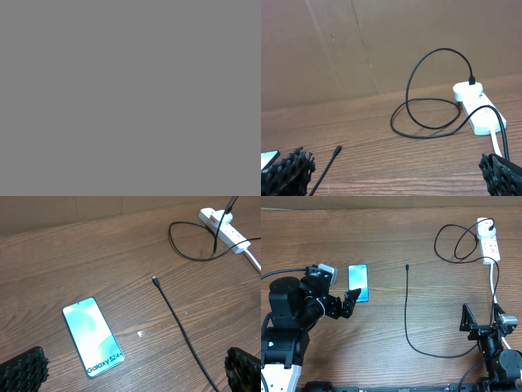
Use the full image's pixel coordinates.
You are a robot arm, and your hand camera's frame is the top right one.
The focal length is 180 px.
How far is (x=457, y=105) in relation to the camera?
0.47 metres

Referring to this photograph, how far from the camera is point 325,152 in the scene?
422mm

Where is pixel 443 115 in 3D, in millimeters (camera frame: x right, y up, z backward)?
(132, -45, -443)

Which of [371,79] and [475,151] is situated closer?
[475,151]

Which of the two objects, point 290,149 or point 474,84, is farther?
point 290,149

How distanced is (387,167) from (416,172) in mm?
58

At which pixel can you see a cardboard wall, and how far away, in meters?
(391, 32), 0.564 meters

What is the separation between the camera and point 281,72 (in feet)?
2.25

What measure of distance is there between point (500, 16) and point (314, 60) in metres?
0.62

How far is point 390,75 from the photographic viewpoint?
629mm

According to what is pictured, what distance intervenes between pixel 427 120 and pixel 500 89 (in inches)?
9.63

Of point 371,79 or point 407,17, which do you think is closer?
point 407,17

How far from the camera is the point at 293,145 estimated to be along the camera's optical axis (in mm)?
481

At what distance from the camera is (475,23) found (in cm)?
51.7

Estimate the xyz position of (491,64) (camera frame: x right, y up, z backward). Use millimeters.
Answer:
(330, 111, -564)

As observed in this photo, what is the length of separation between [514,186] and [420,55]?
54.6 cm

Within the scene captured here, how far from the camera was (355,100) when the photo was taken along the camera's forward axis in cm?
65.0

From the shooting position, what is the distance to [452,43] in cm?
55.2
